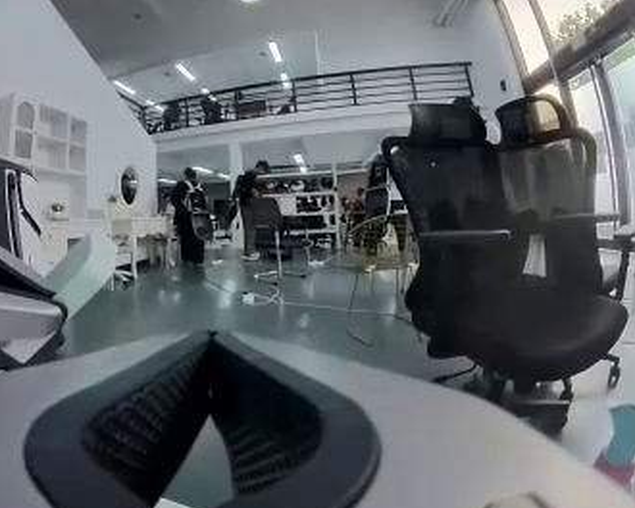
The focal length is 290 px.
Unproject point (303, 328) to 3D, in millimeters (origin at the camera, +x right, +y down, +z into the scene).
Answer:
(-88, 514, 2084)

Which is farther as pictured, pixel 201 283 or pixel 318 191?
pixel 318 191

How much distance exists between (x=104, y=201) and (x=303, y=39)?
560.6cm

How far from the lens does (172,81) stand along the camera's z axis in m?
5.87

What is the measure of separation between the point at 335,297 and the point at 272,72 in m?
6.36

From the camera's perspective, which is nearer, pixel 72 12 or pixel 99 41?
pixel 72 12

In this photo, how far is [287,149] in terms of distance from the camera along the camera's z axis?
6.24 metres

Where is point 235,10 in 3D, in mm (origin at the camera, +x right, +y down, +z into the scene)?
(-1389, -5158, 4697)

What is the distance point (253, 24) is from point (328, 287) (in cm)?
561.3

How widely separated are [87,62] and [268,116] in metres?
3.52

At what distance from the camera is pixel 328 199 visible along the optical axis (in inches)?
234.73

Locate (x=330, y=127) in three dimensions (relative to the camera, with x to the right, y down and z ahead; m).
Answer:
(0.325, -2.321, 5.259)

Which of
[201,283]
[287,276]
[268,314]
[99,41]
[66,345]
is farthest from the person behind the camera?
[99,41]

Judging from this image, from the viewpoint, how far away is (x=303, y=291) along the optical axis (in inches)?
118.45

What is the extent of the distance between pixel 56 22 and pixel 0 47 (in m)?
0.93

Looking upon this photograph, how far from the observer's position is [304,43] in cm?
570.1

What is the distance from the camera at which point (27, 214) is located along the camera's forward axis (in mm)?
904

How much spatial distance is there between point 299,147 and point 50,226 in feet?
17.83

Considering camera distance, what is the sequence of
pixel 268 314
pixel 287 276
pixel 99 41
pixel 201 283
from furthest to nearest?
1. pixel 99 41
2. pixel 287 276
3. pixel 201 283
4. pixel 268 314

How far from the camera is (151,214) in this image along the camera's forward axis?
4.03 metres

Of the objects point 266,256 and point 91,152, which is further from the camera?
point 266,256

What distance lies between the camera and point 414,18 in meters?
5.01

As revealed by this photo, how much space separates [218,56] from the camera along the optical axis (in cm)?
564.2
